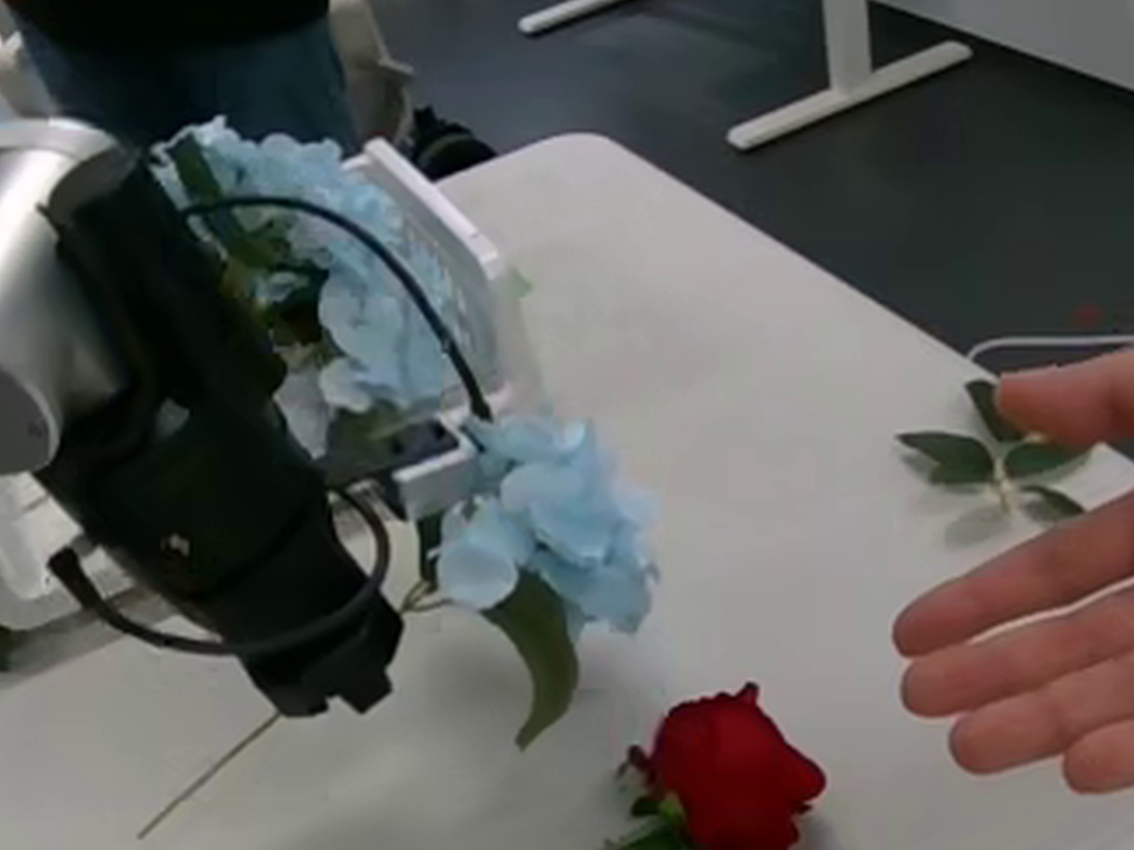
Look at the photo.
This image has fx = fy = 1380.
Identify the direction, left or right, in which the red flower must move to be horizontally centred in the picture.
Left
Is the width of the red flower over 0.03 m?
Yes
